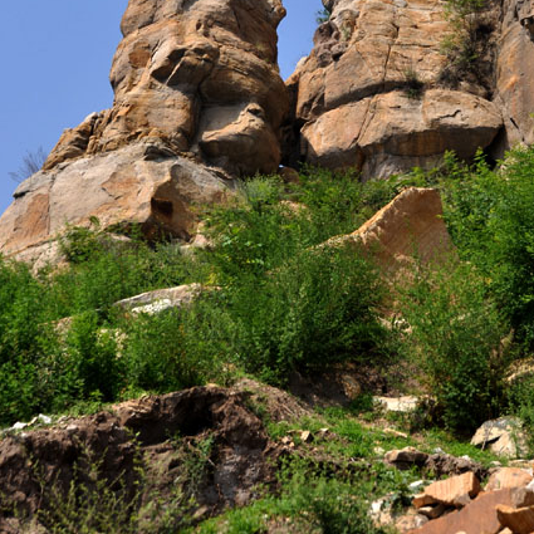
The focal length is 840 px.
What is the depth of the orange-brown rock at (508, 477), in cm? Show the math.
Endpoints: (487, 481), (533, 476)
True size ≈ 33.6 cm
Size in the image = √((533 - 487)² + (481 - 476)²) = 46 px
Distance = focal length × true size / size in the image = 840 × 33.6 / 46 = 613.6 cm
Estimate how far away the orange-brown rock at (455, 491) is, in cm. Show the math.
Endpoints: (425, 497), (478, 479)
True size ≈ 39.4 cm
Size in the image = √((478 - 425)² + (497 - 479)²) = 56 px
Distance = focal length × true size / size in the image = 840 × 39.4 / 56 = 591.0 cm
